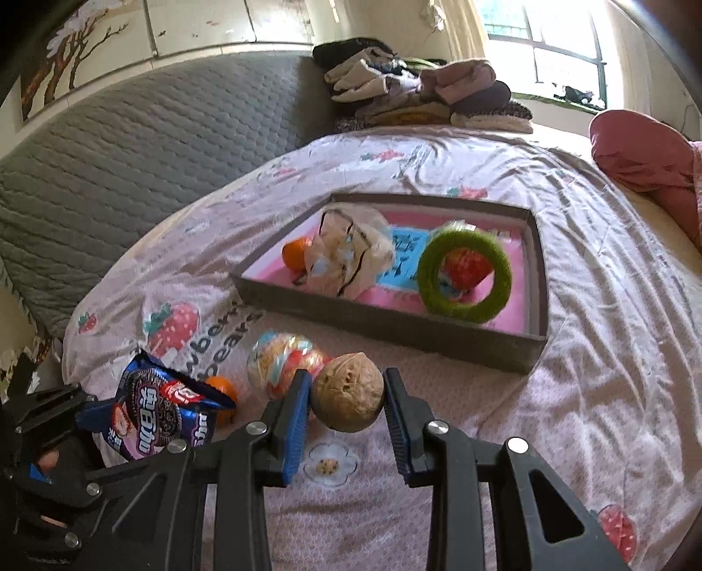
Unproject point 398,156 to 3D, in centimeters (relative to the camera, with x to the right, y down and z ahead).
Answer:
(12.2, -36.8, 57.4)

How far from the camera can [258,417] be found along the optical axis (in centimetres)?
17.9

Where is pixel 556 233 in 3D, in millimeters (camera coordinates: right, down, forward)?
(277, -98, 269)

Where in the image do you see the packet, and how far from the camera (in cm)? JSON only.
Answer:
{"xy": [160, 414], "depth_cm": 9.4}

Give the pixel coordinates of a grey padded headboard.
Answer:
[131,153]

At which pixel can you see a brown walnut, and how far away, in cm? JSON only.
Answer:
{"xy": [349, 392], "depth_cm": 10.1}

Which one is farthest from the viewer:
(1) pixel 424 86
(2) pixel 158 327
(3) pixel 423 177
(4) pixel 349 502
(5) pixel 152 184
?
(1) pixel 424 86

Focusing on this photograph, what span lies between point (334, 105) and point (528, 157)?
3.606 feet

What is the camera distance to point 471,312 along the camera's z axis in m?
0.179

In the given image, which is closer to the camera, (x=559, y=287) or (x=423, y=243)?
(x=559, y=287)

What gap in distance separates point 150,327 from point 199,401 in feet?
0.858

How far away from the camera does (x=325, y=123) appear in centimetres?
113.1

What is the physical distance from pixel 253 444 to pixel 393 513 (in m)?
0.101

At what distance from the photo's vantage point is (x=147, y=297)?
1.011 ft

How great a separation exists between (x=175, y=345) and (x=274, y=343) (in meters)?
0.166

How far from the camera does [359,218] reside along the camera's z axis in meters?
0.249

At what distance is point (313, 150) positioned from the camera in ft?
2.559

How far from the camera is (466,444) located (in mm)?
68

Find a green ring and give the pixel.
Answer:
[465,274]

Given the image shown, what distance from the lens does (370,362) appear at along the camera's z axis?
0.371 ft

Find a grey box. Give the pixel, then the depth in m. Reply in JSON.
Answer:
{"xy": [395, 327], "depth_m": 0.194}

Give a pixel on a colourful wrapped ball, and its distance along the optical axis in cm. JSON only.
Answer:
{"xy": [285, 366], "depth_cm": 14.8}
